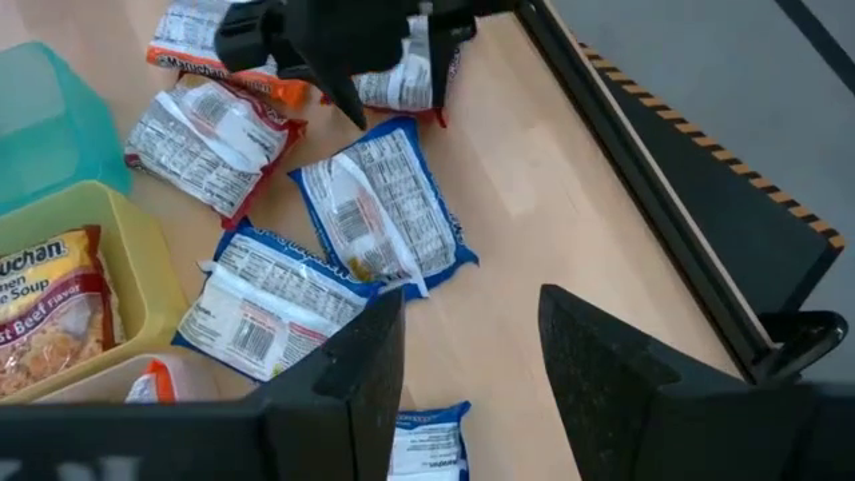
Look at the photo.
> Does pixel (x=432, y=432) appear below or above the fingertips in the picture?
Below
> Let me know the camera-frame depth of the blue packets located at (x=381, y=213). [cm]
33.9 cm
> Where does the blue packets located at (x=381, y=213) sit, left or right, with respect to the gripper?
Left
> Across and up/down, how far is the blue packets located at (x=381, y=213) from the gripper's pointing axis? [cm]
4.6 cm to the left, then 4.5 cm down
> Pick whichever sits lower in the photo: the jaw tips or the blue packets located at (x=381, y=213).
The jaw tips
